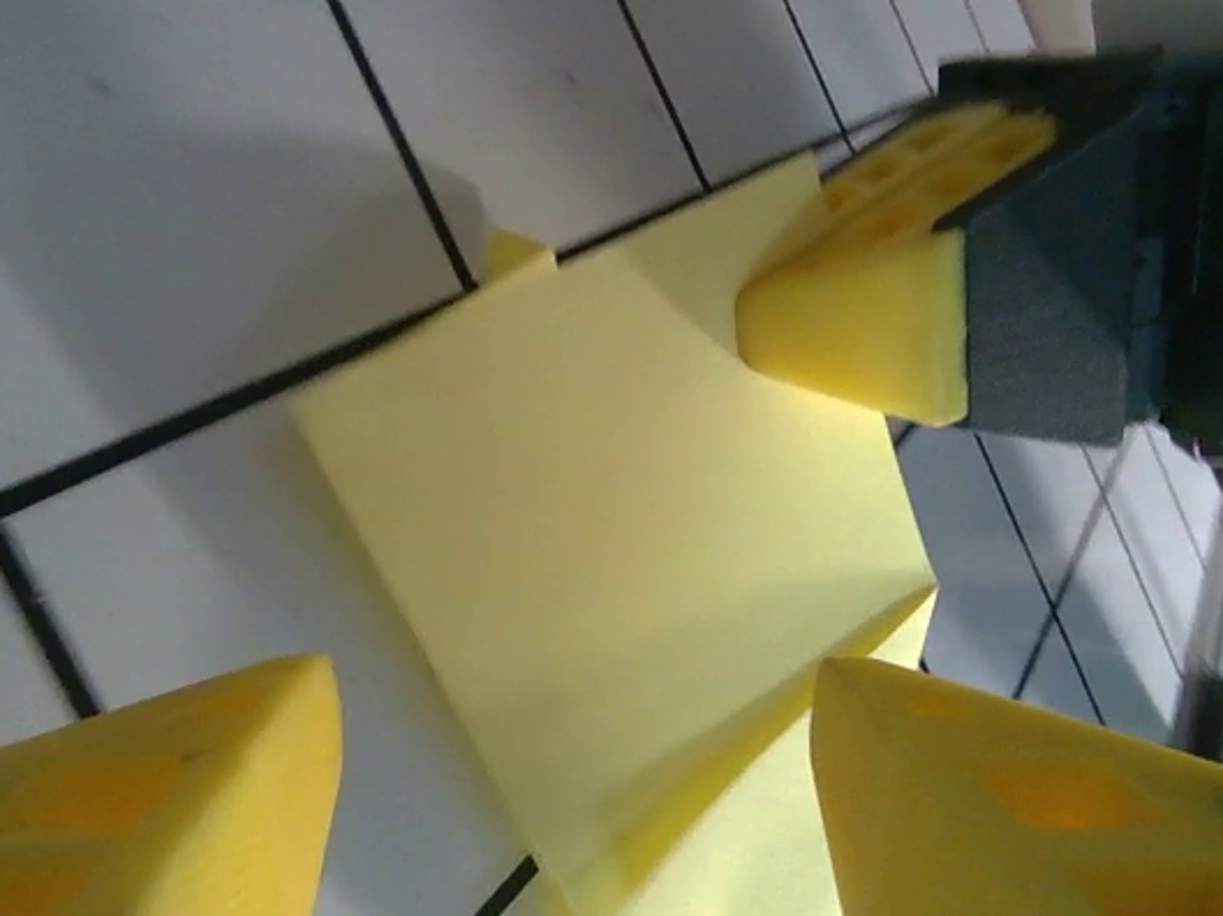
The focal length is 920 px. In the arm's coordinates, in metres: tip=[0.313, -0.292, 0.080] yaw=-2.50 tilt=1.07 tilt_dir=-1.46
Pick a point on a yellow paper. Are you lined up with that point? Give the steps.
Yellow paper: pixel (623, 530)
Going straight down, the gripper lands at: (258, 716)
Error right in the picture ≈ 0.048 m
Error up in the picture ≈ 0.031 m
Picture right, in the arm's axes = (cos(yaw), sin(yaw)) = (cos(-2.50), sin(-2.50)) = (-0.801, -0.598)
Picture up, in the arm's axes = (-sin(yaw), cos(yaw)) = (0.598, -0.801)
Move = error right · picture right + error up · picture up = 0.048 · (-0.801, -0.598) + 0.031 · (0.598, -0.801) = (-0.020, -0.054) m
Goal = tip + move = (0.313, -0.292) + (-0.020, -0.054) = (0.293, -0.346) m
Length of the move = √((-0.020)² + (-0.054)²) = 0.058 m
Lined up (within 0.02 m)? 0.058 ≥ 0.02, so no
